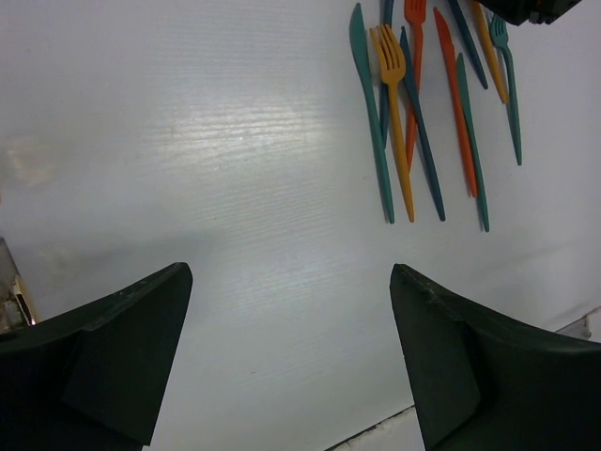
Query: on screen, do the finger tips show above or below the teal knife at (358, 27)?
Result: Below.
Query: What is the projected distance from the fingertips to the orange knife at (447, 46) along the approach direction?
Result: 26.6 cm.
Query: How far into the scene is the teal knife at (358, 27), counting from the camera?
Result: 29.7 cm.
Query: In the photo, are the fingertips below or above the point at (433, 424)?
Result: Above.
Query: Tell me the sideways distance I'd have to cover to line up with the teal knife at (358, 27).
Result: Right by 5.1 cm.
